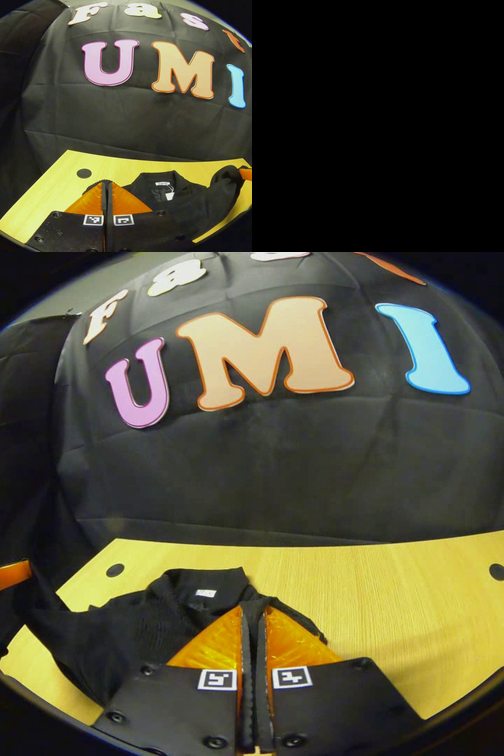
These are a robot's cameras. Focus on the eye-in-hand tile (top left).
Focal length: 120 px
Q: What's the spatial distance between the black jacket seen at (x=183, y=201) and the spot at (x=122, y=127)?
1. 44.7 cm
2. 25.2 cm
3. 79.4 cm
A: 1. 44.7 cm
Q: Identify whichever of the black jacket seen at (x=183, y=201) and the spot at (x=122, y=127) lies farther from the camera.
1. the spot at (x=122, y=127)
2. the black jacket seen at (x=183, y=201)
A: 1. the spot at (x=122, y=127)
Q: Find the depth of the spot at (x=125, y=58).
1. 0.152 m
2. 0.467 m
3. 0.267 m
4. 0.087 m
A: 2. 0.467 m
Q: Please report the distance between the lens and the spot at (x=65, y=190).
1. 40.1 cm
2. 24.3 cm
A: 2. 24.3 cm
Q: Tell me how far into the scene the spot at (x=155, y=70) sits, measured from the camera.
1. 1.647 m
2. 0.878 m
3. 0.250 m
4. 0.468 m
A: 4. 0.468 m
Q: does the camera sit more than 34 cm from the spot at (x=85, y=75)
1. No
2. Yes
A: 2. Yes
